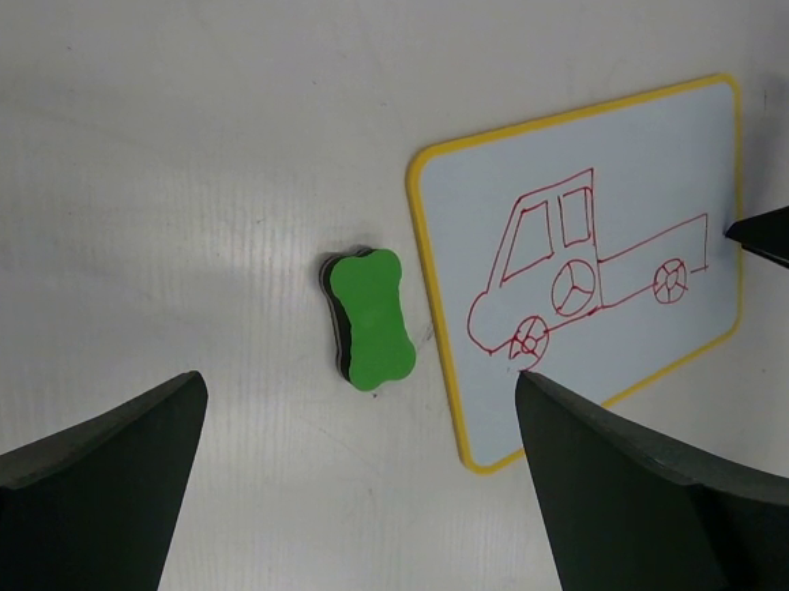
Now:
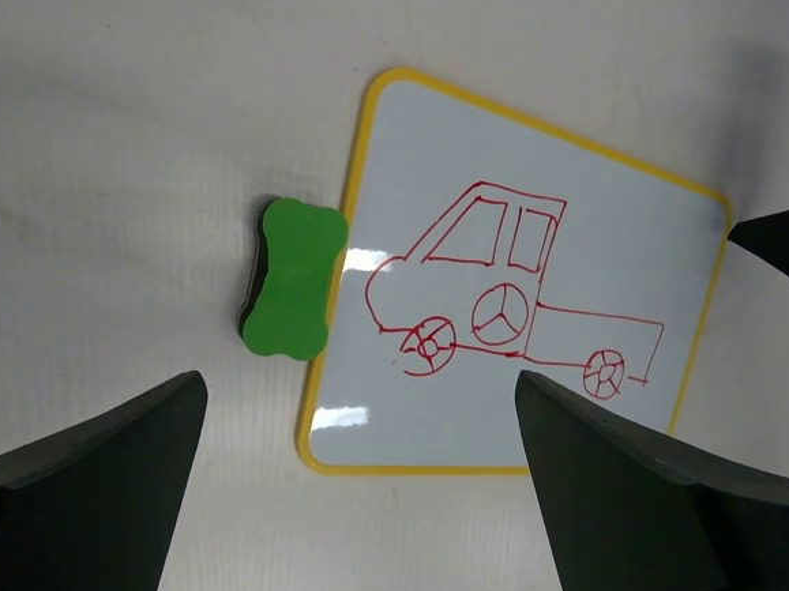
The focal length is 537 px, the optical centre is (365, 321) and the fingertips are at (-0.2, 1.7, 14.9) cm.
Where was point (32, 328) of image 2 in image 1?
[3, 345]
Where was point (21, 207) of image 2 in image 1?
out of view
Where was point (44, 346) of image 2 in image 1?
[16, 362]
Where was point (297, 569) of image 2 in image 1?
[278, 573]
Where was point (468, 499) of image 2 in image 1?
[445, 497]
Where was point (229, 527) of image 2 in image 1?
[208, 535]
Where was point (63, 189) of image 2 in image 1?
[30, 210]
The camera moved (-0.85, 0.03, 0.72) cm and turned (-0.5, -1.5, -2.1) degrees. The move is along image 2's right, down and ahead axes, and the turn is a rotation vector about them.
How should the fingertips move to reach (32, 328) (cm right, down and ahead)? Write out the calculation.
Match in image 1: (3, 345)
Lens distortion: small
Without the rotation = (3, 345) rotated by (0.5, 1.5, 2.1) degrees = (23, 327)
Disparity in x = 23 - 32 = -9 px, too small to triangulate
Estimated depth ≈ 22.3 cm
Right of the camera ≈ -14.0 cm
Down from the camera ≈ 0.3 cm
From the fingertips = (right, down, depth) - fingertips = (-14.0, 0.3, 22.3) - (-0.2, 1.7, 14.9) = (-13.8, -1.4, 7.4) cm
Between the fingers? no
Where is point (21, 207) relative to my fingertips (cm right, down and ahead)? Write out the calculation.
Match in image 1: out of view, so can't triangulate
Estimated depth ≈ 21.4 cm
Right of the camera ≈ -13.9 cm
Down from the camera ≈ -4.6 cm
From the fingertips = (right, down, depth) - fingertips = (-13.9, -4.6, 21.4) - (-0.2, 1.7, 14.9) = (-13.7, -6.3, 6.5) cm
Between the fingers? no
